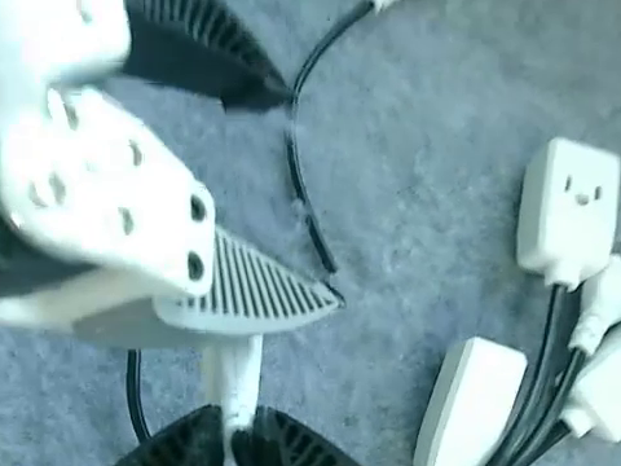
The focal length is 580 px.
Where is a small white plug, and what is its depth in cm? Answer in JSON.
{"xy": [613, 291], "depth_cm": 21.4}
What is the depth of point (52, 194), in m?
0.080
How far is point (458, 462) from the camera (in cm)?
19.0
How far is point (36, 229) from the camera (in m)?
0.078
